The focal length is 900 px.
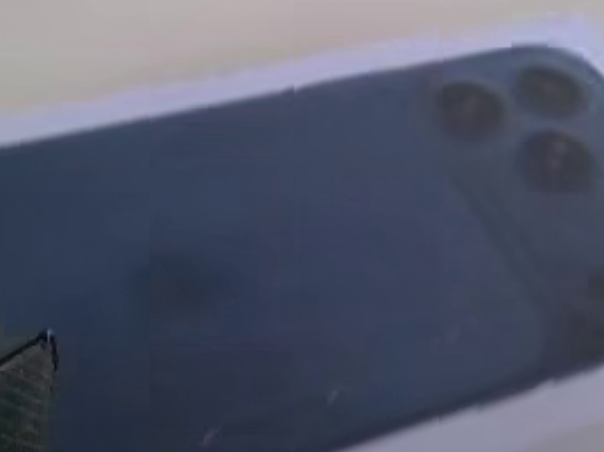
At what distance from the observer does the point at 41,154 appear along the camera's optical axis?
155 millimetres

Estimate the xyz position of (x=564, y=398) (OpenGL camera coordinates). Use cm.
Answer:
(3.9, -2.5, -13.1)

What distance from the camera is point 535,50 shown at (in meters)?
0.189

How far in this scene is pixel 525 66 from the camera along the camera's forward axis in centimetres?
18.5

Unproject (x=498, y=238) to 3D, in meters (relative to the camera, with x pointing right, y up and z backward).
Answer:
(0.033, -0.002, -0.152)

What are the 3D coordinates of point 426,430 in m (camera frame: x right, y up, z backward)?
(0.018, -0.029, -0.125)

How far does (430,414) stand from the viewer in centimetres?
12.7

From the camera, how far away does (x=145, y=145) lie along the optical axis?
6.24 inches

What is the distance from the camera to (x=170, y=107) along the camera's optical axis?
0.166m

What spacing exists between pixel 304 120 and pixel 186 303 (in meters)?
0.048

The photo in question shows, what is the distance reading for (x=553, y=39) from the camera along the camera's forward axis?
193 mm

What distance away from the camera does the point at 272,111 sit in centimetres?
16.8

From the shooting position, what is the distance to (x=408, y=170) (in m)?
0.161

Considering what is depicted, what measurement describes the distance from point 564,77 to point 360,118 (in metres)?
0.046
